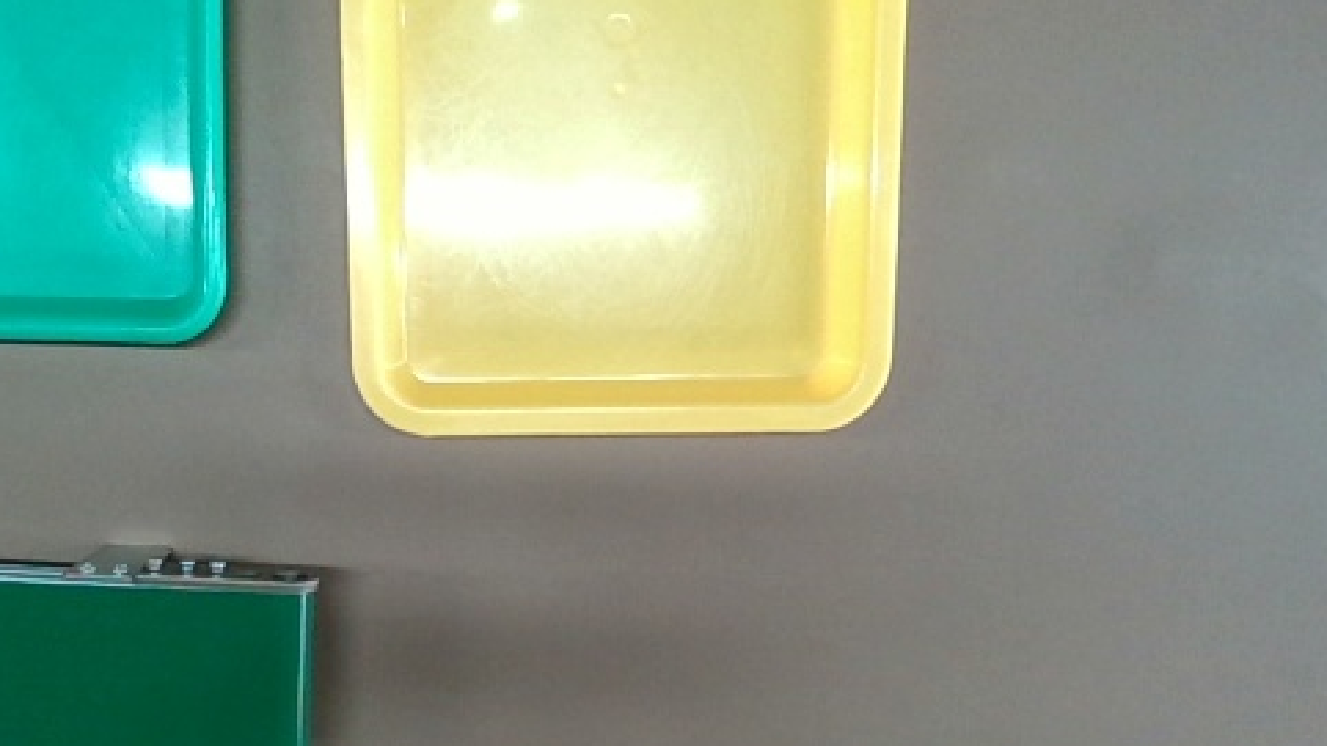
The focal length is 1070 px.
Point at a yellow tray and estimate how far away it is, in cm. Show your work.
Pixel: (623, 26)
Endpoints: (345, 123), (898, 123)
Size in pixels = 898 − 345 = 553 px
Actual size ≈ 26.3 cm
Depth = focal length × actual size / size in pixels = 1070 × 26.3 / 553 = 50.9 cm
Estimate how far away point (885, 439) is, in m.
0.56
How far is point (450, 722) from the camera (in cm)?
57.1
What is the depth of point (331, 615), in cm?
56.0
